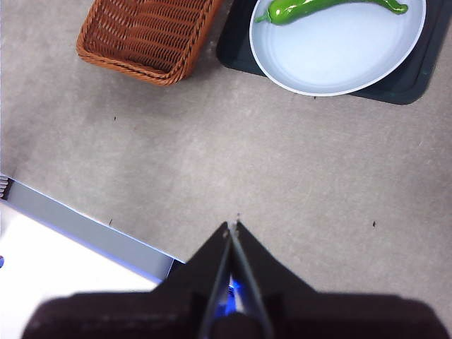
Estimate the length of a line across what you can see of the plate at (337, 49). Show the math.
True size ≈ 18.1 cm
Edges: (251, 48), (412, 48)
Size in the image = 412 − 251 = 161 px
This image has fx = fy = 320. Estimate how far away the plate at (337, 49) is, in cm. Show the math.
Depth = focal length × true size / size in the image = 320 × 18.1 / 161 = 36.0 cm
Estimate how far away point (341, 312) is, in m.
0.054
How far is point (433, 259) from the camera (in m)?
0.326
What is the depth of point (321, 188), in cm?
37.5
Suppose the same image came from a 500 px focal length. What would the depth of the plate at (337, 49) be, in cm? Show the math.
Depth = focal length × true size / size in the image = 500 × 18.1 / 161 = 56.2 cm
